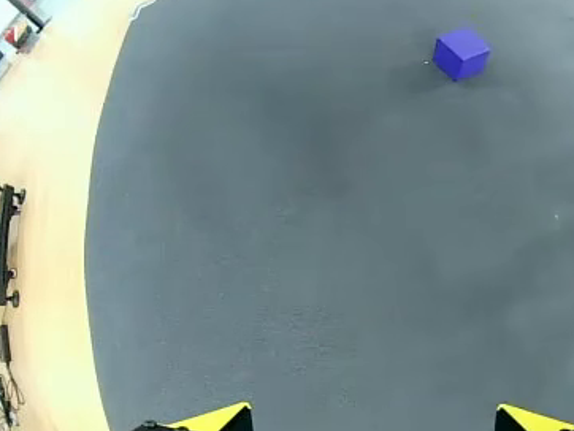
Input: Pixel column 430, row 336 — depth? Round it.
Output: It's about 18 centimetres away.
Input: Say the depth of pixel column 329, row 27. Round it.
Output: Its depth is about 28 centimetres.
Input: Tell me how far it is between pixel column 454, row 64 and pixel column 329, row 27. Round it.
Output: About 12 centimetres.
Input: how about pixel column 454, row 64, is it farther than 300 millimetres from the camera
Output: no
